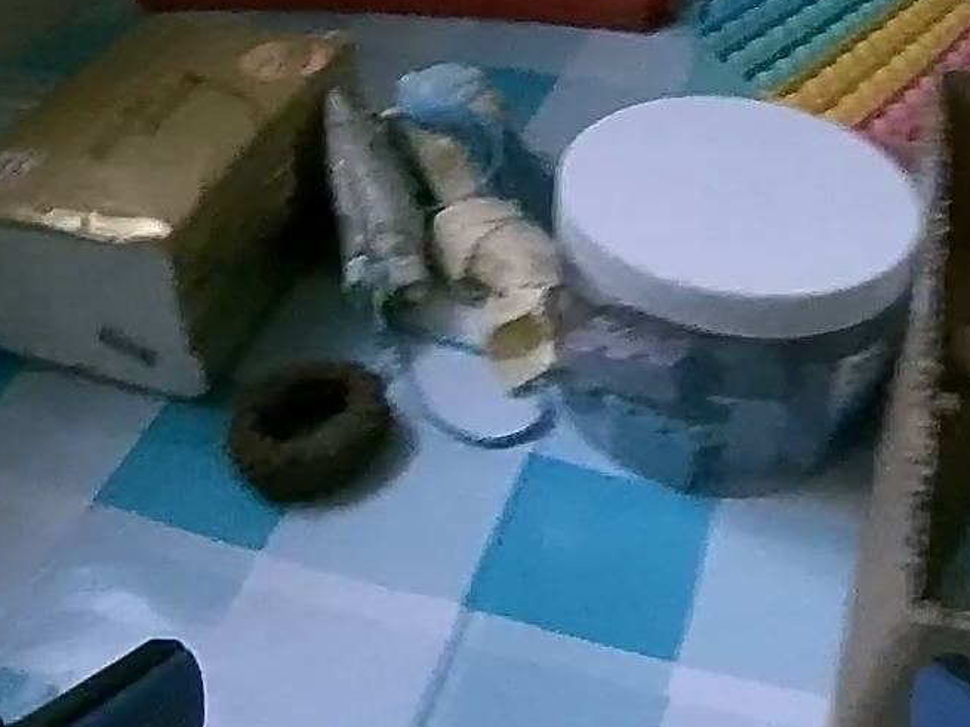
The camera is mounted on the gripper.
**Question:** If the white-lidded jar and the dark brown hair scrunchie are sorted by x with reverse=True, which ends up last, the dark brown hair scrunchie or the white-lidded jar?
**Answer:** the dark brown hair scrunchie

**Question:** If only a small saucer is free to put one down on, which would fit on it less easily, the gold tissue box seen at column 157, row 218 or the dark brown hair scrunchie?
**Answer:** the gold tissue box

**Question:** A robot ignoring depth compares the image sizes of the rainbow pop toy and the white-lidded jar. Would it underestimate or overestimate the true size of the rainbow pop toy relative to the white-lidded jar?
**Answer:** underestimate

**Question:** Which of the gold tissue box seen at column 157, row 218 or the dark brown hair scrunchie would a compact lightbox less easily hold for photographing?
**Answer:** the gold tissue box

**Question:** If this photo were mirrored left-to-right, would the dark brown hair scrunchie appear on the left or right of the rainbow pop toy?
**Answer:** right

